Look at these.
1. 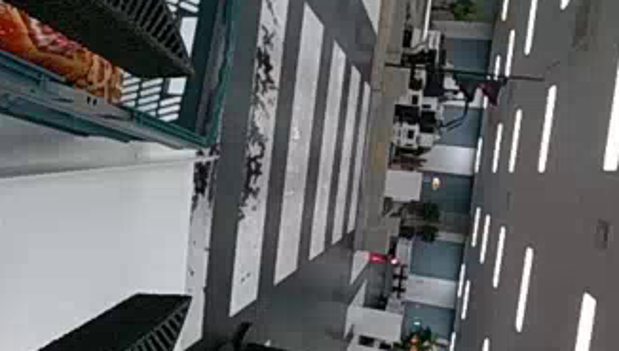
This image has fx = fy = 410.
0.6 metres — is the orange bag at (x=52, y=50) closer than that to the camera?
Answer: Yes.
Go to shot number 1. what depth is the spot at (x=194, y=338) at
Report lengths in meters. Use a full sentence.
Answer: The estimated depth of the spot at (x=194, y=338) from the camera is 2.23 metres.
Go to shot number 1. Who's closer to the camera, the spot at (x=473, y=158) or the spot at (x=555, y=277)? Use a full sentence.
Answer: Of the spot at (x=473, y=158) and the spot at (x=555, y=277), the one in front from the camera's view is the spot at (x=555, y=277).
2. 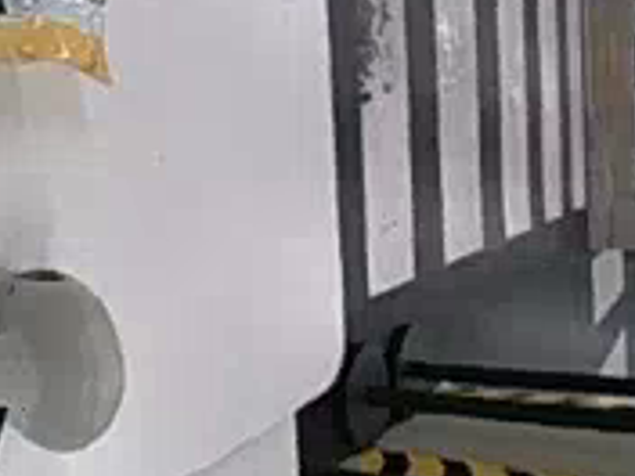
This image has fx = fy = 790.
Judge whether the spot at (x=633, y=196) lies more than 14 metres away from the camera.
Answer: No.
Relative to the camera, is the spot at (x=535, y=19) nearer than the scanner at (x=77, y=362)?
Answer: No.
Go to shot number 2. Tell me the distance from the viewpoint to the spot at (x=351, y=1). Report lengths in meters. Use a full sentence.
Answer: The spot at (x=351, y=1) sits 2.40 metres from the camera.
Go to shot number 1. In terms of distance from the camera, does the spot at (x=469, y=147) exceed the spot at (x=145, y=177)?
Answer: Yes.
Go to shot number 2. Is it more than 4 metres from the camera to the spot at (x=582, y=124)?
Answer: Yes.
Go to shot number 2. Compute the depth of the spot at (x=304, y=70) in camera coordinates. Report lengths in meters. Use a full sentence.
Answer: The spot at (x=304, y=70) sits 0.57 metres from the camera.
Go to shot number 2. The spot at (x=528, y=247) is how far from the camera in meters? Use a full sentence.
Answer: The z-distance from the camera to the spot at (x=528, y=247) is 4.46 metres.
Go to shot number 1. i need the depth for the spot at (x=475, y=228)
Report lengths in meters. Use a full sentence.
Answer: The spot at (x=475, y=228) lies at roughly 12.28 metres from the camera.
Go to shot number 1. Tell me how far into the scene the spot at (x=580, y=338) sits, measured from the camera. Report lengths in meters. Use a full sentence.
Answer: The spot at (x=580, y=338) has a depth from the camera of 3.62 metres.
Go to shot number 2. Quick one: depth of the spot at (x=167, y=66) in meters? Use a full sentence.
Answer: Seen from the camera, the spot at (x=167, y=66) lies at a depth of 0.43 metres.
